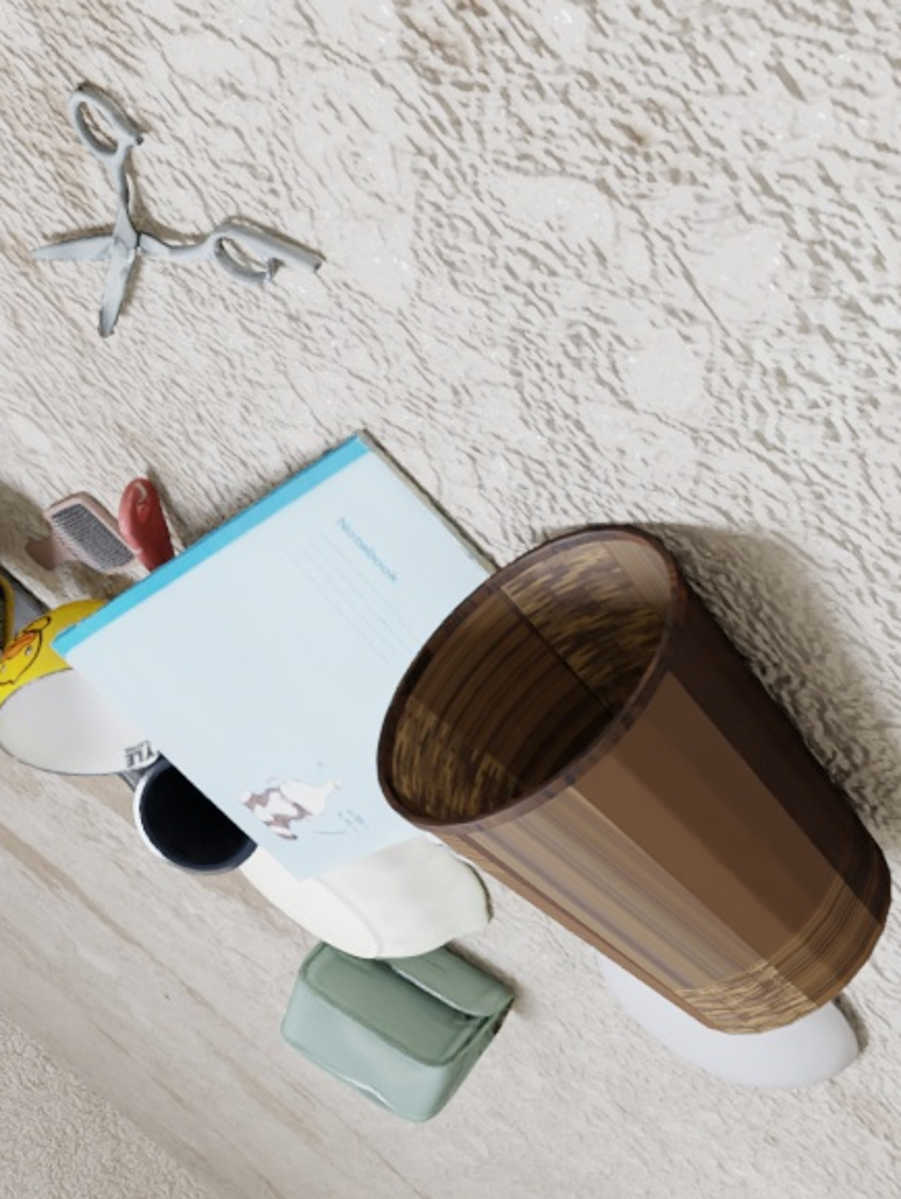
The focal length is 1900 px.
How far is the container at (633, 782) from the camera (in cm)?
70.8
